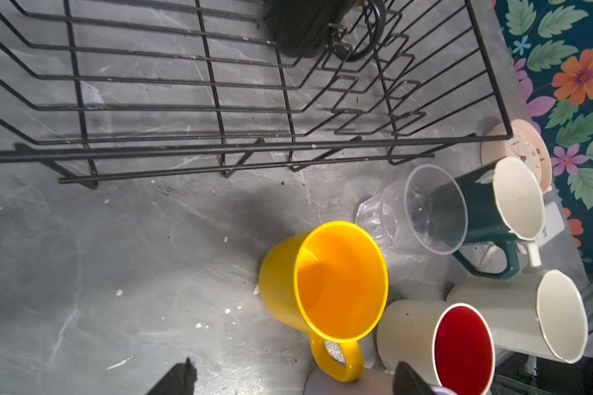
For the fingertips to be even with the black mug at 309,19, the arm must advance 10.0 inches.
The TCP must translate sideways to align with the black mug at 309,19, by 0.8 inches to the right.
